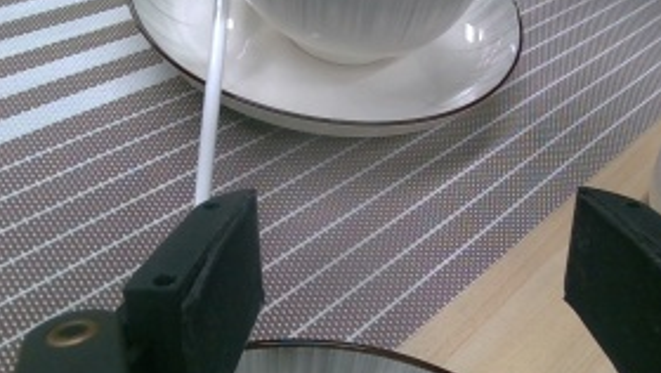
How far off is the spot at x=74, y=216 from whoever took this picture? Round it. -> 19 cm.
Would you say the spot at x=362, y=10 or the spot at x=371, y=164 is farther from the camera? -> The spot at x=371, y=164.
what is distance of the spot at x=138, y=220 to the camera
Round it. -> 19 cm.
